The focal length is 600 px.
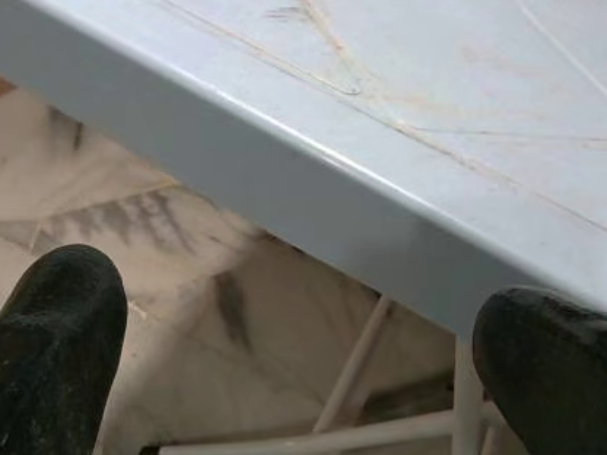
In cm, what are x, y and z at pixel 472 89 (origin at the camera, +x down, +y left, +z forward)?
(-5.1, -6.2, 22.8)

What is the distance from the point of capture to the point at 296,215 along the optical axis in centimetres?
19.7

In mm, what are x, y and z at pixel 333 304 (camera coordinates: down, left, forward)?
(133, -51, 1033)

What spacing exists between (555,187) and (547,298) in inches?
4.52

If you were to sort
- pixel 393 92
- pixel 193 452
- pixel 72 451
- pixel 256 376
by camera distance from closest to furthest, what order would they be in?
pixel 72 451
pixel 393 92
pixel 193 452
pixel 256 376

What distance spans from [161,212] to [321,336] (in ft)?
1.206

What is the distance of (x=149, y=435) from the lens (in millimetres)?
813

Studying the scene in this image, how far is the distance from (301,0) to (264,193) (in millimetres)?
90

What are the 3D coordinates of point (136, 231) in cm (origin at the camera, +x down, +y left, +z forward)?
(0.6, 29.4, 102.7)

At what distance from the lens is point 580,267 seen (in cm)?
17.5

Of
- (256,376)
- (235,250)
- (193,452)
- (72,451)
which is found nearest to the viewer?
(72,451)

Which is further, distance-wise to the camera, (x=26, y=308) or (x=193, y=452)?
(x=193, y=452)

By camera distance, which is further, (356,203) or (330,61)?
(330,61)

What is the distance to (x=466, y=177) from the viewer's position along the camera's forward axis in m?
0.190

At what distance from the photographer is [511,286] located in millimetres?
175

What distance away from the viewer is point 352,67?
21.7 centimetres

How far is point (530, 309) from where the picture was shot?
92 millimetres

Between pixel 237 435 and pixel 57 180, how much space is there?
1.846 feet

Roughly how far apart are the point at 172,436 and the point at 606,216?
748mm

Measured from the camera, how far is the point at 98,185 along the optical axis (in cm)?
106.9

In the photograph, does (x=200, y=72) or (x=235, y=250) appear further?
(x=235, y=250)

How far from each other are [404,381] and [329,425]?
25.1 cm

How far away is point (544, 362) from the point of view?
0.275 ft
